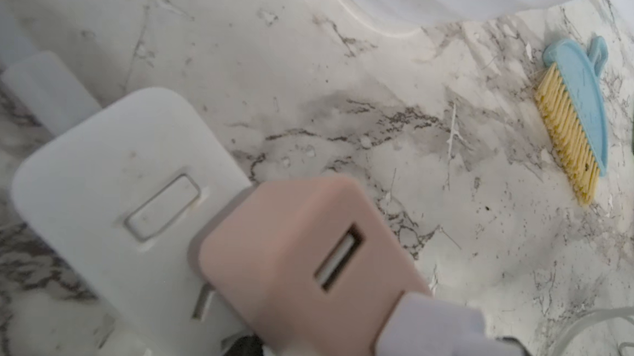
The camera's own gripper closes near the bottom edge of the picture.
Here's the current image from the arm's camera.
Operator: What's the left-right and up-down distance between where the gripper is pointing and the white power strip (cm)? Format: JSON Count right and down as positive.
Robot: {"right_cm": -5.5, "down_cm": -4.2}
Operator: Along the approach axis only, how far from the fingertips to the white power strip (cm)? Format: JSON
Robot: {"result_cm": 0.6}
